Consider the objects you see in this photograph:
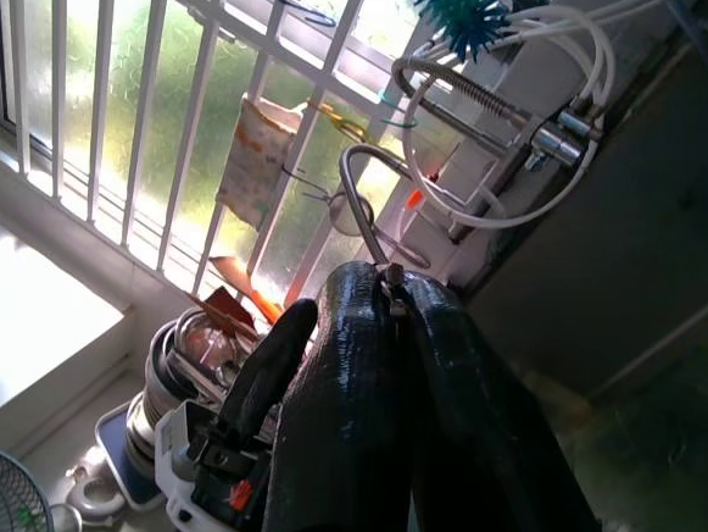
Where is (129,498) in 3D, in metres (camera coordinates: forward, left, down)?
(1.122, 0.526, 0.544)

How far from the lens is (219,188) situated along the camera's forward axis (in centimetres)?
90.7

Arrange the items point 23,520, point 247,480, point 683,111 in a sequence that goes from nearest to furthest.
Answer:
1. point 247,480
2. point 683,111
3. point 23,520

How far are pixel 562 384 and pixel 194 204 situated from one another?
77.0 cm

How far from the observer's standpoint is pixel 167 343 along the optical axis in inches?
38.19

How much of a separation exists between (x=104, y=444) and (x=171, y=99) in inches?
32.90

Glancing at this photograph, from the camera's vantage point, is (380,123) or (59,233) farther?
(59,233)

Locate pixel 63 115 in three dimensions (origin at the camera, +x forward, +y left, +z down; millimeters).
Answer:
(1040, 636, -330)

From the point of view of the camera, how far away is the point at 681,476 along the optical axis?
0.483 m

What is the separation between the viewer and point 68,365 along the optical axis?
1.113 metres

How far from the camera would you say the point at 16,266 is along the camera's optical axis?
1173 mm

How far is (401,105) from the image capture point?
2.211 ft

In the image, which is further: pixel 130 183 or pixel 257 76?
pixel 130 183

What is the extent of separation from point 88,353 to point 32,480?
513mm

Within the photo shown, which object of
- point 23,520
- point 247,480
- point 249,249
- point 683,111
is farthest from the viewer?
point 249,249

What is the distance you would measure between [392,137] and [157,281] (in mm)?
719

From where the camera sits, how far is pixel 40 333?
43.36 inches

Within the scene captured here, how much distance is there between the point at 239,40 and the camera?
2.556ft

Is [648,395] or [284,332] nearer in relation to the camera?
[284,332]

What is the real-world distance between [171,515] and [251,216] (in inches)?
28.67

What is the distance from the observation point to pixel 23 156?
114.4cm

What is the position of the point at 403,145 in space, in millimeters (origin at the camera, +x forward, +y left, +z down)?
(652, -67, -162)

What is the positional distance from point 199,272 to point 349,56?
57.0 cm
